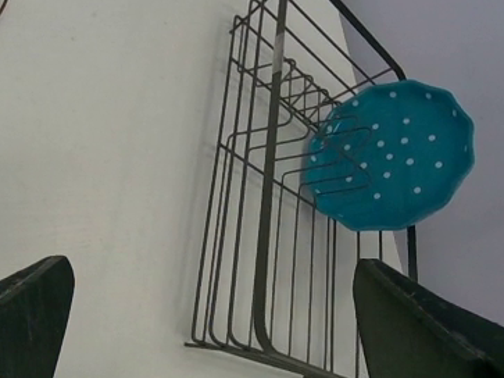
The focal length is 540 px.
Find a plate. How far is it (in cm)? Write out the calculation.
Position in the image: (392, 152)
Endpoints: (314, 199), (467, 114)
Size in the image = √((467 − 314)² + (199 − 114)²) = 175 px
True size ≈ 19.1 cm
Distance = focal length × true size / size in the image = 540 × 19.1 / 175 = 58.9 cm
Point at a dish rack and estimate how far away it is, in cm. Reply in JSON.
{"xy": [264, 270], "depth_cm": 42.0}
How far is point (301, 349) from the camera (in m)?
0.58
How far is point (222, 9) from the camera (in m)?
0.62
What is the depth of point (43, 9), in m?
0.44
